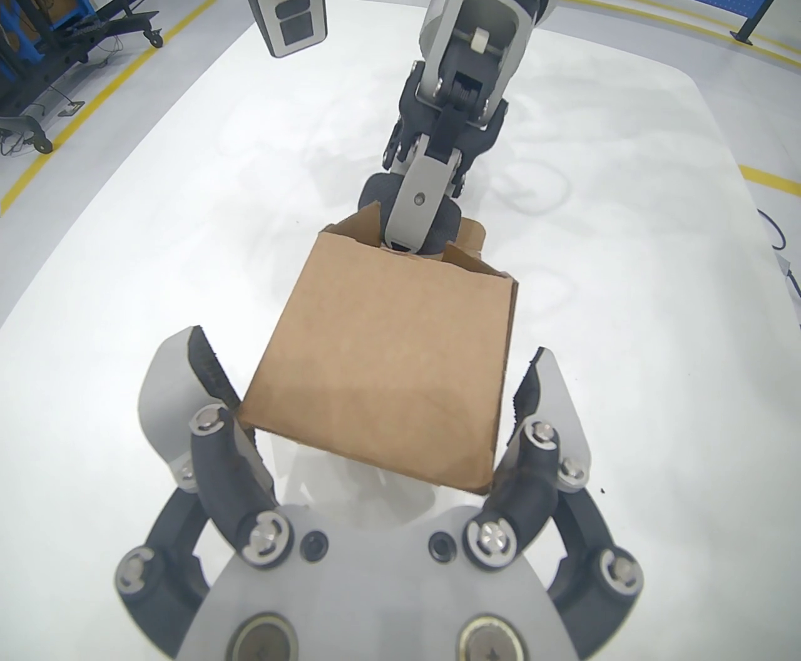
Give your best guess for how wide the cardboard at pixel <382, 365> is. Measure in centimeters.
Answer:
7.8
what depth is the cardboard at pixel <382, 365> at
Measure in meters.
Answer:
0.096
